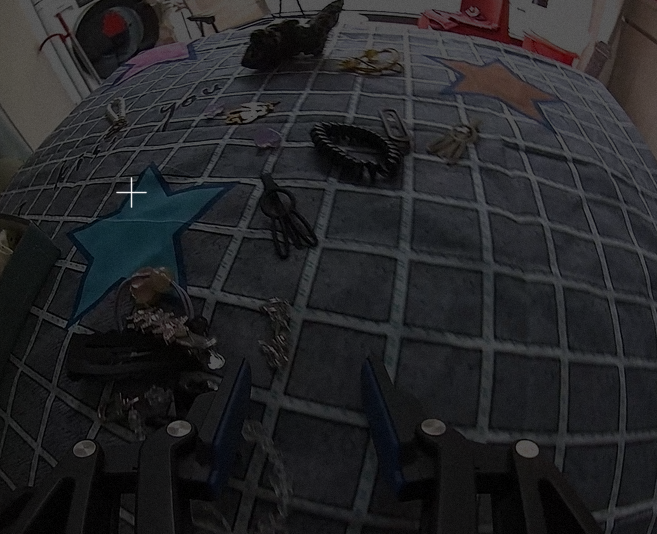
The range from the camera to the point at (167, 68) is 14 inches.
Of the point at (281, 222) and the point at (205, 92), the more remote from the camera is the point at (205, 92).
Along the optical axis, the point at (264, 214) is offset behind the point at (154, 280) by 1 inch.
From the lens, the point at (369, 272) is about 6 inches away.
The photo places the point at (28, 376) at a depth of 5 inches.
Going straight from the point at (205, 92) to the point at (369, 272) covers 10 inches.
